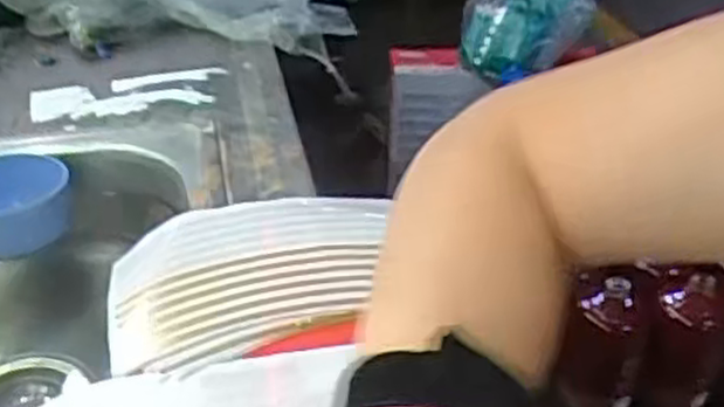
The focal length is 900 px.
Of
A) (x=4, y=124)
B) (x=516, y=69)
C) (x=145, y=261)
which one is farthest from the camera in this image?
(x=516, y=69)

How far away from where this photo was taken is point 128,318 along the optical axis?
0.57 meters

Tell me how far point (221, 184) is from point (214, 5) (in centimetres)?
36.4

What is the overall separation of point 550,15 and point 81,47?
4.355ft

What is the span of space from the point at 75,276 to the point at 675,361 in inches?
25.67

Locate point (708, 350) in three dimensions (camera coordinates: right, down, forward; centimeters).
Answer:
(37.5, 16.1, 102.5)

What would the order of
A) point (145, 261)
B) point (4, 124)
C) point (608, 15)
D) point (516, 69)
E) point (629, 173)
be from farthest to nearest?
1. point (608, 15)
2. point (516, 69)
3. point (4, 124)
4. point (145, 261)
5. point (629, 173)

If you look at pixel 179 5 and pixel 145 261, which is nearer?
pixel 145 261

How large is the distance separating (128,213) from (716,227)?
63.6 cm

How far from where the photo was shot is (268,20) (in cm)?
101.7

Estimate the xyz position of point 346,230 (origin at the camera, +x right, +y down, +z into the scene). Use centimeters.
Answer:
(-1.2, 2.0, 66.6)

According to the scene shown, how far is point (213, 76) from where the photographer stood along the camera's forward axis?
953 mm

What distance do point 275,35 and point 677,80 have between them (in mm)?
748

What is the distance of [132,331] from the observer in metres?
0.56

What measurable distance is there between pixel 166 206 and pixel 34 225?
4.67 inches

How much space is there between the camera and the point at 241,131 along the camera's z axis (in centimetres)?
84.5

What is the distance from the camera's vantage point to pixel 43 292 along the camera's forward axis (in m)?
0.77

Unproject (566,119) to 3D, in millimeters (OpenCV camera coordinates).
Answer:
(70, -29, 319)

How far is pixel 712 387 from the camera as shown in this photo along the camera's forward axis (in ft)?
3.42

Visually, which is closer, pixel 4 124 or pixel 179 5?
pixel 4 124

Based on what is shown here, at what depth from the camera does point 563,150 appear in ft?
1.03

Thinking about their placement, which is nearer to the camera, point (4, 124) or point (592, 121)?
point (592, 121)

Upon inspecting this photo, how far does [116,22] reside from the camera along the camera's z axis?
1.03 meters
